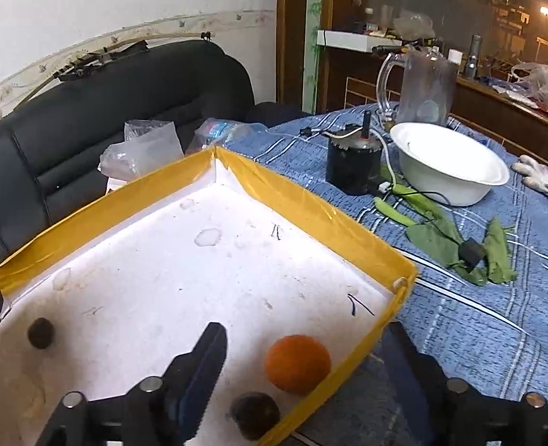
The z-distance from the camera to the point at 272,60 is 1353 millimetres.
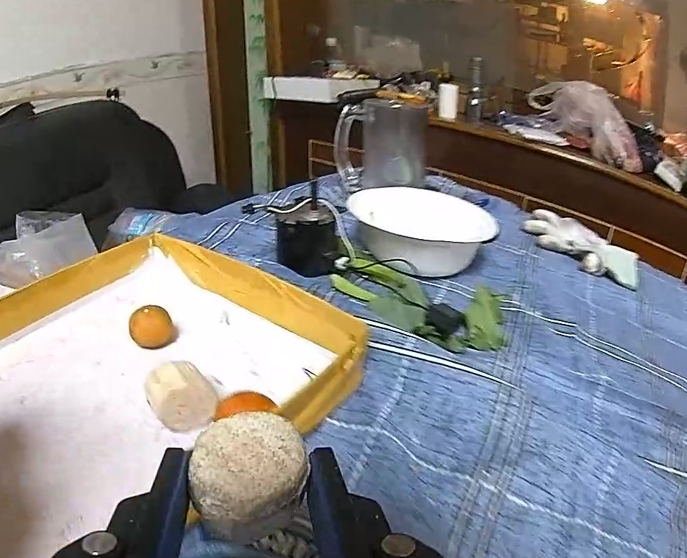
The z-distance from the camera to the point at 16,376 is 248 millimetres.
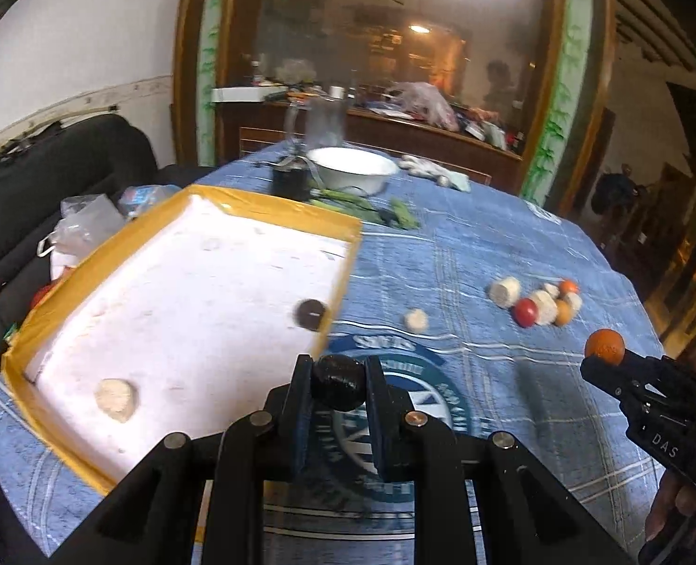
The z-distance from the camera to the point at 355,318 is 255 millimetres.
